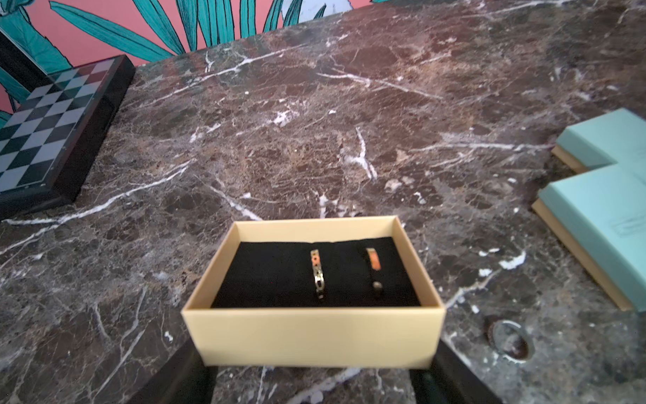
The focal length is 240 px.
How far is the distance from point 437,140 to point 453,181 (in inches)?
2.00

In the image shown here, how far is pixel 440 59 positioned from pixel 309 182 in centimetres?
24.8

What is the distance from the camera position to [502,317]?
0.542ft

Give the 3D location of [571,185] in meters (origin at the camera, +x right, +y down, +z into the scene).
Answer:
(0.173, -0.011, 0.175)

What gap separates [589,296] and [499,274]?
5.1cm

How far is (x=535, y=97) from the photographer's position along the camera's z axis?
265 mm

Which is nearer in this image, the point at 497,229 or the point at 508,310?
the point at 508,310

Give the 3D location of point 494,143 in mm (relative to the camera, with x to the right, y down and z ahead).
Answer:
(167, -54, 239)

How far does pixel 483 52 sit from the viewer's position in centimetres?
31.9

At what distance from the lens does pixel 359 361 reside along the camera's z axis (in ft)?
0.241

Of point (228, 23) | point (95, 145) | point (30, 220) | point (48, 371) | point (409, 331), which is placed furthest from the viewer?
point (228, 23)

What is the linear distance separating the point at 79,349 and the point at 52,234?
0.140 metres

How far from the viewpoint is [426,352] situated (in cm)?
7.3

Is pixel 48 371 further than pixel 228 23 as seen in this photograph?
No

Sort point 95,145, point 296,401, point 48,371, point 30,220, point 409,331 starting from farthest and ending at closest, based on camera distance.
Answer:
1. point 95,145
2. point 30,220
3. point 48,371
4. point 296,401
5. point 409,331

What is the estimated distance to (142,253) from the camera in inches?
8.61

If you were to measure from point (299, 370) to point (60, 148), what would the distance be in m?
0.366

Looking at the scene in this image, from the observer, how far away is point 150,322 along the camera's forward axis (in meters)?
0.186

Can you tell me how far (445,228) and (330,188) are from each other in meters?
0.105

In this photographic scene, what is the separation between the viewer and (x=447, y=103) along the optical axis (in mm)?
276

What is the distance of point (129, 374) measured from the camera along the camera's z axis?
6.63 inches

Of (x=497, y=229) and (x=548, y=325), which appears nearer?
(x=548, y=325)

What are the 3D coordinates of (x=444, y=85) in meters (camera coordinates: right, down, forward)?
(0.147, -0.133, 0.293)
